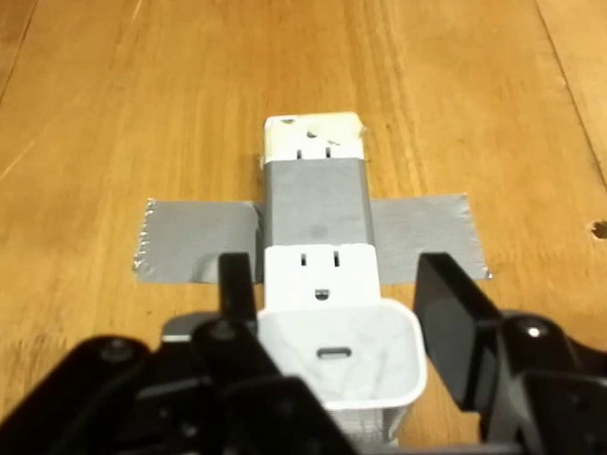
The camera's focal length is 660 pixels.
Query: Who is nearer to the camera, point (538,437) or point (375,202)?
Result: point (538,437)
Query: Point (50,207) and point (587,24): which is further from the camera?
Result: point (587,24)
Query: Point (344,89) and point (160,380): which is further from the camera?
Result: point (344,89)
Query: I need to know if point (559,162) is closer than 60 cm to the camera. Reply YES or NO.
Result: YES
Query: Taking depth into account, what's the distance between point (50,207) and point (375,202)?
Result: 16.0 cm
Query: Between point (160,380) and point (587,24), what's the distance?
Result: 37.1 cm
